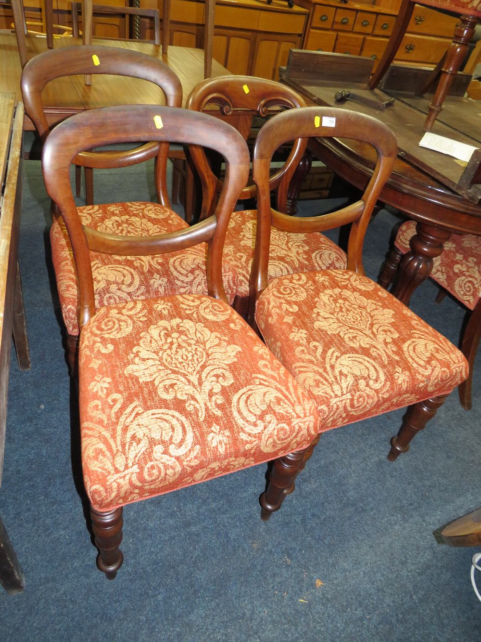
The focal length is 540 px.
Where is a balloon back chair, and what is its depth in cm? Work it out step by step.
Position in the image: (170, 346)
Endpoints: (129, 105), (190, 484)
Size in pixels = √((190 - 129)² + (484 - 105)²) = 384 px
Actual size ≈ 74.8 cm
Distance = focal length · actual size / size in pixels = 540 · 74.8 / 384 = 105.2 cm
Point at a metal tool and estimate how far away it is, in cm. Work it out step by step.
Position in the image: (362, 99)
Endpoints: (335, 94), (392, 104)
Size in pixels = √((392 - 335)² + (104 - 94)²) = 58 px
Actual size ≈ 19.2 cm
Distance = focal length · actual size / size in pixels = 540 · 19.2 / 58 = 178.8 cm
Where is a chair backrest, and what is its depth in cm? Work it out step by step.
Position in the image: (134, 131)
Endpoints: (50, 195), (248, 170)
Size in pixels = √((248 - 50)² + (195 - 170)²) = 200 px
Actual size ≈ 40.5 cm
Distance = focal length · actual size / size in pixels = 540 · 40.5 / 200 = 109.3 cm
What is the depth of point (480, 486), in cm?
148.3
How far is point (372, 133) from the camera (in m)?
1.256
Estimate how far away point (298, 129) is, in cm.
120.4
